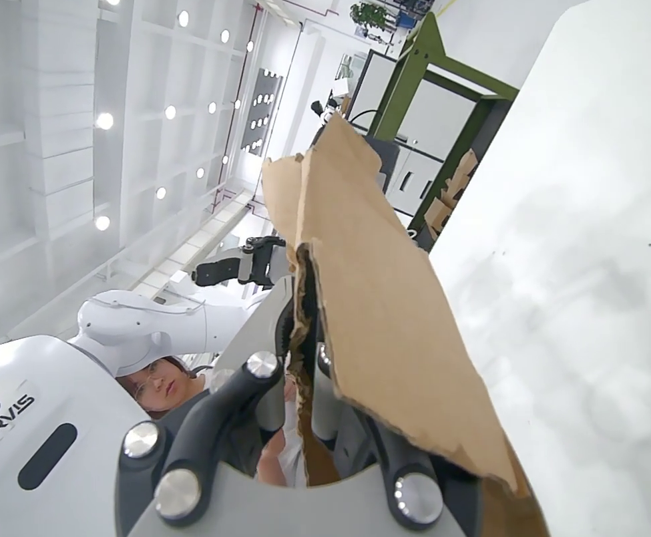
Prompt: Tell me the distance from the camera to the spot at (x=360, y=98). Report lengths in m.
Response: 1.48

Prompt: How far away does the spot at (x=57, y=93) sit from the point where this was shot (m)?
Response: 3.30

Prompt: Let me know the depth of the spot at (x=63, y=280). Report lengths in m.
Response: 4.06

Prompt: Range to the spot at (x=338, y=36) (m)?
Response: 5.76

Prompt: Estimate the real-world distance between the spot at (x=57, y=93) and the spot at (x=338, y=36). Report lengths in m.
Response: 4.63

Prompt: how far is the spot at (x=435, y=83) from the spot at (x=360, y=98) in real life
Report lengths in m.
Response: 0.52

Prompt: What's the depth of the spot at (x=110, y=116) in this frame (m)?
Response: 4.02

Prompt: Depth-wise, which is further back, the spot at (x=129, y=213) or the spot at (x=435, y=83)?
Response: spot at (x=129, y=213)

